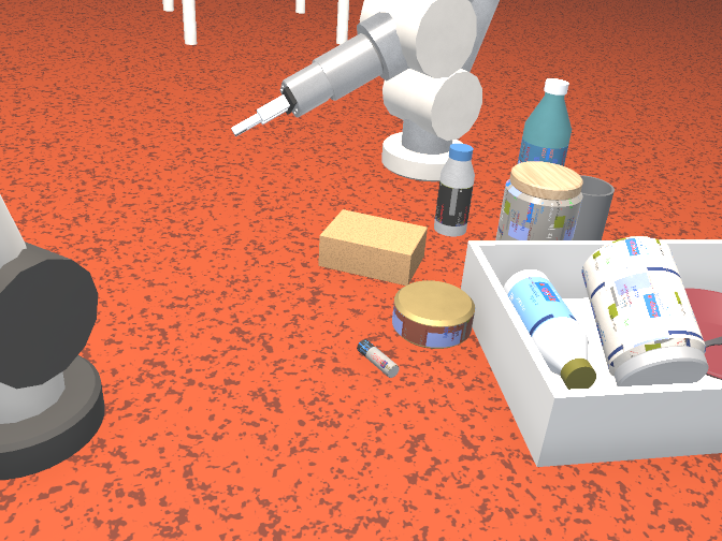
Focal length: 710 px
Q: Out of the can seen at column 433, row 315 and the spot at column 525, row 87, which one is the farther away? Tell me briefly.
A: Farther: the spot at column 525, row 87
Q: depth of the spot at column 663, row 179
Answer in a sentence.
A: That's 1.176 metres.
Q: Check: the battery seen at column 377, row 359 nearer than 1.2 metres to camera? Write 1 for yes and 0 for no.
A: 1
Q: At what distance from the camera does the bottle seen at column 551, row 327 appear? Answer in a sentence.
A: The bottle seen at column 551, row 327 sits about 0.672 metres away.
Q: Say which is nearer to the lens: the spot at column 560, row 415 or the spot at column 429, row 276. Answer in a sentence.
A: The spot at column 560, row 415 is closer to the camera.
Q: Which is the more distant of the spot at column 518, row 320 and the spot at column 575, row 20? Answer in a sentence.
A: The farther one is the spot at column 575, row 20.
Q: If I'm looking through this camera, how far away is the spot at column 396, row 146? Tell me briefly.
A: Maybe 1.122 metres.
